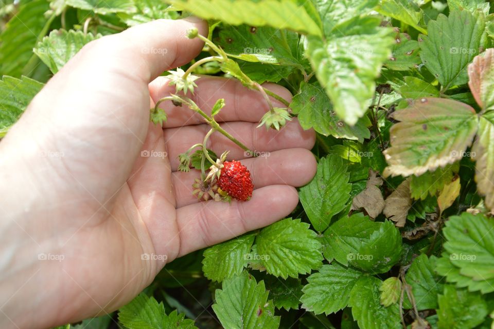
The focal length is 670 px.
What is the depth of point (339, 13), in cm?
25.2
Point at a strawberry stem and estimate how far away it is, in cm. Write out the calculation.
Position in the image: (200, 63)
Opposite edges: (181, 77), (222, 57)
Size in the image = √((222 − 181)² + (77 − 57)²) = 46 px
True size ≈ 1.8 cm
Depth = focal length × true size ÷ size in the image = 670 × 1.8 ÷ 46 = 26.2 cm
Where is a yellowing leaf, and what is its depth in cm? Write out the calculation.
Position in the image: (429, 136)
Opposite edges: (384, 172), (473, 109)
Size in the image = √((473 − 384)² + (172 − 109)²) = 109 px
True size ≈ 4.1 cm
Depth = focal length × true size ÷ size in the image = 670 × 4.1 ÷ 109 = 25.2 cm
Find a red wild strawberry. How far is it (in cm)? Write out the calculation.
Position in the image: (235, 180)
Opposite edges: (225, 161), (246, 200)
Size in the image = √((246 − 225)² + (200 − 161)²) = 44 px
True size ≈ 1.9 cm
Depth = focal length × true size ÷ size in the image = 670 × 1.9 ÷ 44 = 28.9 cm
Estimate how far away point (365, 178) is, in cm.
30.1
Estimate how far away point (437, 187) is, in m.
0.269
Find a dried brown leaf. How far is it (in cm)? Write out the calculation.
Position in the image: (399, 203)
Opposite edges: (395, 224), (407, 178)
Size in the image = √((407 − 395)² + (224 − 178)²) = 48 px
True size ≈ 2.0 cm
Depth = focal length × true size ÷ size in the image = 670 × 2.0 ÷ 48 = 27.9 cm
